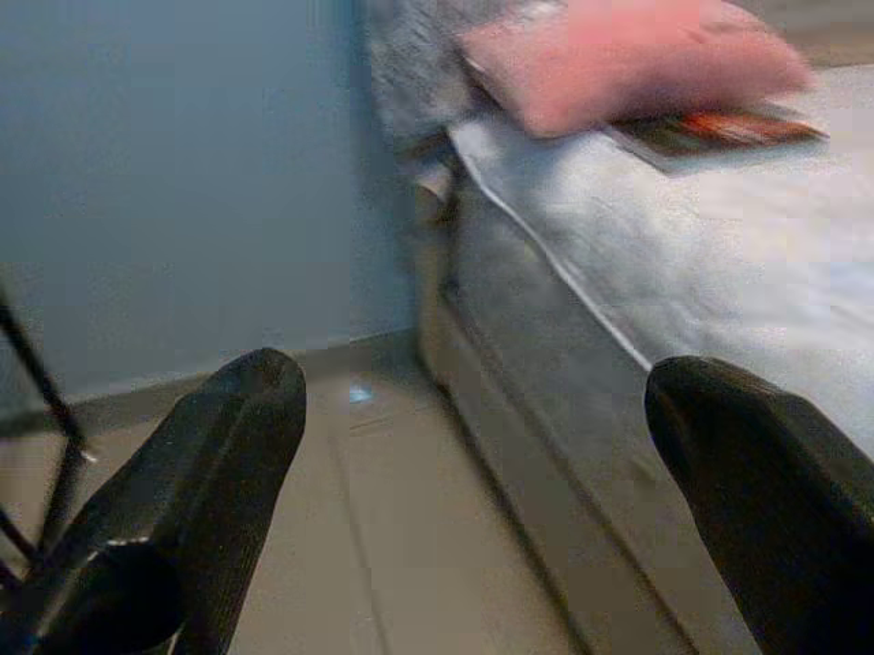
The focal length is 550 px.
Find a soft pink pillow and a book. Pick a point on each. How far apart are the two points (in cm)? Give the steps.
Soft pink pillow: at (590, 64), depth ≈ 58.9 cm
Book: at (669, 142), depth ≈ 57.8 cm
Gap in the image plane ≈ 12.0 cm
Depth gap = 58.9 − 57.8 = 1.1 cm
Distance = √(gap in the image plane² + depth gap²) = √(12.0² + 1.1²) = 12.1 cm
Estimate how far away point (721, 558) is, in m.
0.08
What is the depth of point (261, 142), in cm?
88.5
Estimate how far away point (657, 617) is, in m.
0.42
